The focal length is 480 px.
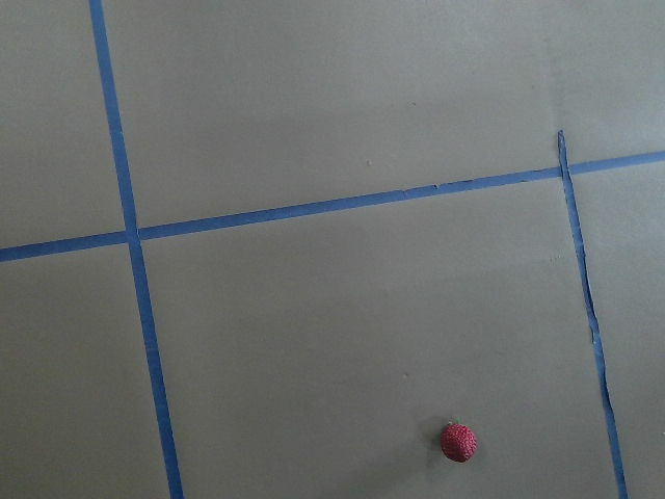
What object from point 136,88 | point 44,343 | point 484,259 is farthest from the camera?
point 484,259

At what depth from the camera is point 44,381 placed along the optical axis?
1.220 feet

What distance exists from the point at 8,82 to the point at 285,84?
0.218 metres

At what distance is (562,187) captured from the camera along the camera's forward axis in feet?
1.537

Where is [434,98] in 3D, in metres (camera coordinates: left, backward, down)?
(-0.094, -0.448, -0.143)

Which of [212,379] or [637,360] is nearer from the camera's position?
[212,379]

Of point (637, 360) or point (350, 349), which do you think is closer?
point (350, 349)

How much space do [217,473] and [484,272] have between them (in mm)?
290

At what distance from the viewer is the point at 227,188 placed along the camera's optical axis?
407 millimetres

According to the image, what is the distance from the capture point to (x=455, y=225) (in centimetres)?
44.5

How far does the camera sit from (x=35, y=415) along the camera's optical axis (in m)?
0.369

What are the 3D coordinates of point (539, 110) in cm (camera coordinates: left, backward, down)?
(-20.0, -46.8, -13.7)

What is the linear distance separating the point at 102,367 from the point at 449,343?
29.3 cm

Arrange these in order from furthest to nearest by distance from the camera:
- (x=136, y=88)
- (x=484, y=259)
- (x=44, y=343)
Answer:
(x=484, y=259), (x=136, y=88), (x=44, y=343)

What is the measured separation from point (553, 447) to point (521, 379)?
0.072 metres

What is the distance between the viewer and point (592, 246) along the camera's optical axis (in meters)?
0.471

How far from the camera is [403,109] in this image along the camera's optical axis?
0.441 m

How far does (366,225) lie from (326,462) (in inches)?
8.12

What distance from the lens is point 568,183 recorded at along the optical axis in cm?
47.0

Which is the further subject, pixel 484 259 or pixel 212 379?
pixel 484 259

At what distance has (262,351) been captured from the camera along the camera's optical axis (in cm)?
40.5

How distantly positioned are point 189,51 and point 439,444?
40.3 cm

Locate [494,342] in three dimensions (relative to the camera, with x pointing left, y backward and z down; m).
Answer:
(-0.149, -0.446, 0.083)
